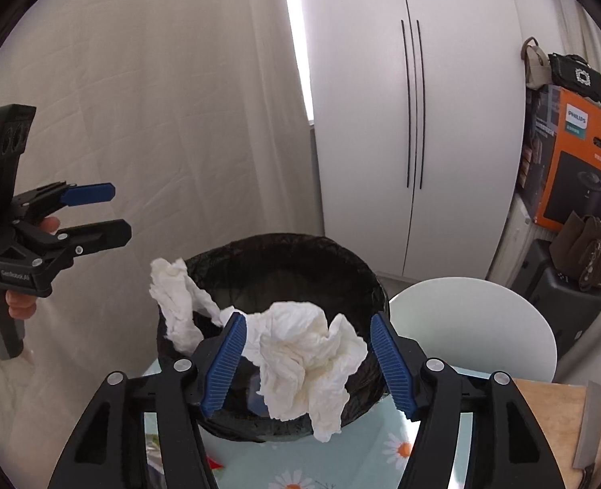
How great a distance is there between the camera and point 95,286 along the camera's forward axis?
422 millimetres

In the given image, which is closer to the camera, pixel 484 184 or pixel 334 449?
pixel 334 449

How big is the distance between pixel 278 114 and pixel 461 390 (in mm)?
1008

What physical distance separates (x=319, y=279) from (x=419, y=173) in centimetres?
91.5

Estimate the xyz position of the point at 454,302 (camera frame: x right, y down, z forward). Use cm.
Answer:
(27.0, 9.9, 36.5)

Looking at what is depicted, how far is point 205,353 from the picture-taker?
8.6cm

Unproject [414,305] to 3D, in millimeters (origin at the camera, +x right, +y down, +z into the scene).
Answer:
(199, 105, 391)

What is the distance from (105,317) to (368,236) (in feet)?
4.150

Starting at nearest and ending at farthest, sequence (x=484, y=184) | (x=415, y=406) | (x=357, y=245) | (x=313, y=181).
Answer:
(x=415, y=406), (x=484, y=184), (x=313, y=181), (x=357, y=245)

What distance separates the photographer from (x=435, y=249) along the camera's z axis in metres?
1.165

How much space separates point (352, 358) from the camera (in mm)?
133

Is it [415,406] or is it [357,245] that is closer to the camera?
[415,406]

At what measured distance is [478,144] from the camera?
778 mm

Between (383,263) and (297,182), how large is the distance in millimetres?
704

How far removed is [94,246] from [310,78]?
1185 mm

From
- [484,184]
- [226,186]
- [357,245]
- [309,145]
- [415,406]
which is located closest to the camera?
[415,406]

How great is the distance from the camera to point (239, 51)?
0.615 m

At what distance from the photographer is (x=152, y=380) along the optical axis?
0.070 metres

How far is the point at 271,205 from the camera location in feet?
3.164

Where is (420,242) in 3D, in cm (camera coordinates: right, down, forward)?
(63.0, -1.6, 119.5)

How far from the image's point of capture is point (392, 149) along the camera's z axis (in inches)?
39.54

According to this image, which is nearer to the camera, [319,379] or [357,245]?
[319,379]

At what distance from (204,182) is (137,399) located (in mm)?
691
